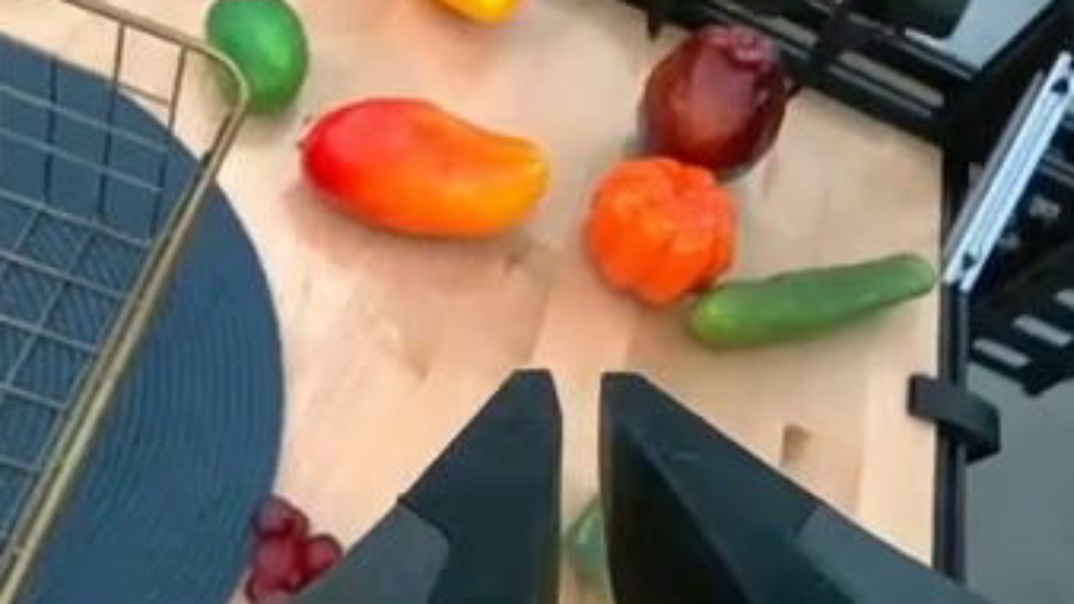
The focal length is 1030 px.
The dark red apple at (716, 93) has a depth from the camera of 54.9 cm.
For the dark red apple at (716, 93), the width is 7.2 cm.
